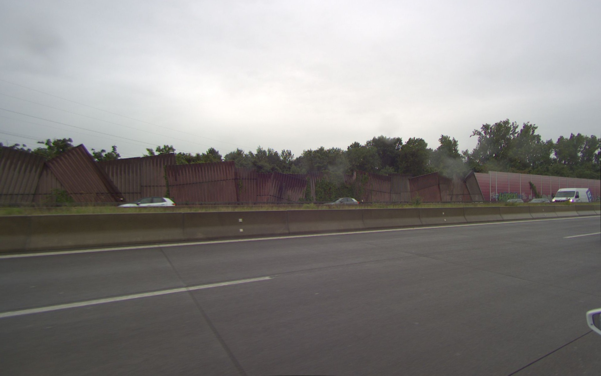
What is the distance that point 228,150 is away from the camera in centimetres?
5745

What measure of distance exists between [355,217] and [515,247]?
5.54 meters

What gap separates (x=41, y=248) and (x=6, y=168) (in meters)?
22.2

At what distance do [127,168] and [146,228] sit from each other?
70.6 feet

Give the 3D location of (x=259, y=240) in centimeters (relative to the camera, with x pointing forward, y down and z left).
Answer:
(902, 140, 125)

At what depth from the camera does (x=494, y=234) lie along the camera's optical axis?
1104 cm

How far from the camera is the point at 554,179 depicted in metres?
68.4

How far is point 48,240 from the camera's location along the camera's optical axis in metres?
7.57

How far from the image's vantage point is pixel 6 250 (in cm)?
711

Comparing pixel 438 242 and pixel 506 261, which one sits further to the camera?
pixel 438 242

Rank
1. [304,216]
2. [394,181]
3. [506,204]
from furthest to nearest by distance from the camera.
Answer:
[394,181] > [506,204] > [304,216]

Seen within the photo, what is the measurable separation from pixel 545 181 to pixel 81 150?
267 ft

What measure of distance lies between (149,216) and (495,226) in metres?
13.9

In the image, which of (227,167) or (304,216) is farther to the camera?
(227,167)

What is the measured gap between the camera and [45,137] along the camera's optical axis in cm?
2859

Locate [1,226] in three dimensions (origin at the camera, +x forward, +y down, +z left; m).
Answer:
(7.23, 0.82, 7.08)

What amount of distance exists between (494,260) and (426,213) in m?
8.57

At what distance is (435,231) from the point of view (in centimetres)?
1163

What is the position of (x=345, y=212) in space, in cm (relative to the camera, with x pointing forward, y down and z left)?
(1249, 87, -172)

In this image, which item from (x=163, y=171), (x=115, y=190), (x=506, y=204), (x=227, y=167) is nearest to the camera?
(x=506, y=204)

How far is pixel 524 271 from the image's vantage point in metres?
5.91

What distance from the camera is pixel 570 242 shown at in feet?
30.8

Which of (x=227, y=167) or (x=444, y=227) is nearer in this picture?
(x=444, y=227)
